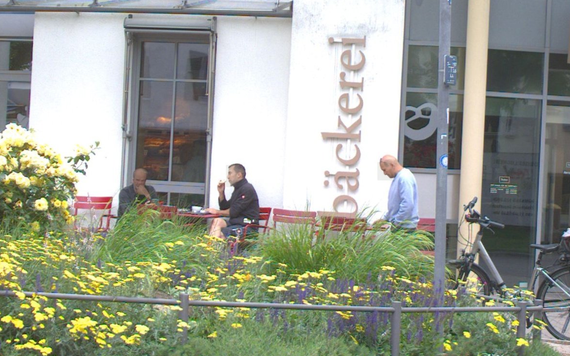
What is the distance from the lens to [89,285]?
10464mm

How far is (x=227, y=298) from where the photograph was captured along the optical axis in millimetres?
10731

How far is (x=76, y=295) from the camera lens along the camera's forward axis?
1002 centimetres

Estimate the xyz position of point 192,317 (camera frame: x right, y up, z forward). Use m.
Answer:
(-0.56, -0.85, 10.13)

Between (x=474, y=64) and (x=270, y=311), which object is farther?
(x=474, y=64)

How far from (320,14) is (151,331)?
974cm

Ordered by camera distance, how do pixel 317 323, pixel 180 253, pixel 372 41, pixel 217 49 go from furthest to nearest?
pixel 217 49, pixel 372 41, pixel 180 253, pixel 317 323

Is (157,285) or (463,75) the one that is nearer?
(157,285)

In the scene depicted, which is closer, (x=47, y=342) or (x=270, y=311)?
(x=47, y=342)

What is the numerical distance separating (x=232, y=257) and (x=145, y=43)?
7.47m

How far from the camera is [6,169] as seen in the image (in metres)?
13.0

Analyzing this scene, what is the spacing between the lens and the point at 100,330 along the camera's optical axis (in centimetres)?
991

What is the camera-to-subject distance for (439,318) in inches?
433

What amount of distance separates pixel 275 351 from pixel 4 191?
3.50m

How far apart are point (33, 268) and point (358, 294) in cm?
216

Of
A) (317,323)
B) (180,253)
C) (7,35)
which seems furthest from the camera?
(7,35)

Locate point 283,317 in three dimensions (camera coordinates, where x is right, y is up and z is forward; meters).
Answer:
(-0.01, -0.88, 10.61)

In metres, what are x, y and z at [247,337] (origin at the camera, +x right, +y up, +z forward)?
(-0.23, -0.97, 10.09)

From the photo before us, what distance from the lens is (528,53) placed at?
64.5 feet

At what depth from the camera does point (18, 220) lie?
1314 cm

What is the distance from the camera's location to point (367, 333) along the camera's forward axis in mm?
10720

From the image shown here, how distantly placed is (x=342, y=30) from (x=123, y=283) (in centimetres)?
924

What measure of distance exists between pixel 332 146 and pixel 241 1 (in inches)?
80.9
